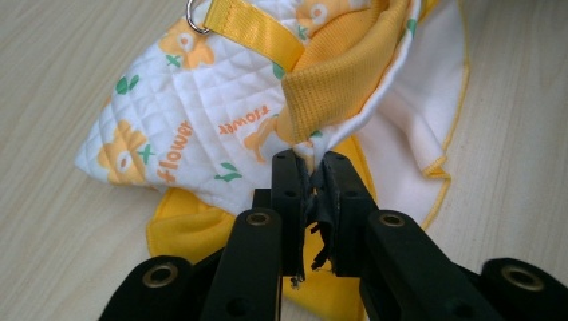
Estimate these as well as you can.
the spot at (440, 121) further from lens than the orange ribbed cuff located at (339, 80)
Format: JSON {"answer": true}
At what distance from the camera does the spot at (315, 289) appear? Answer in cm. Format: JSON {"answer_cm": 11.8}
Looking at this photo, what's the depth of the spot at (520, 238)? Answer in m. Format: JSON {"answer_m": 0.143}
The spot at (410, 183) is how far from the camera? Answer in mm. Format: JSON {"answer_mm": 156}
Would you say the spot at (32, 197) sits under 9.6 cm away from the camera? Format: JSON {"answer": false}
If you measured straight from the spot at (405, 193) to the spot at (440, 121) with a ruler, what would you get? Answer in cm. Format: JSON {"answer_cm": 5.1}
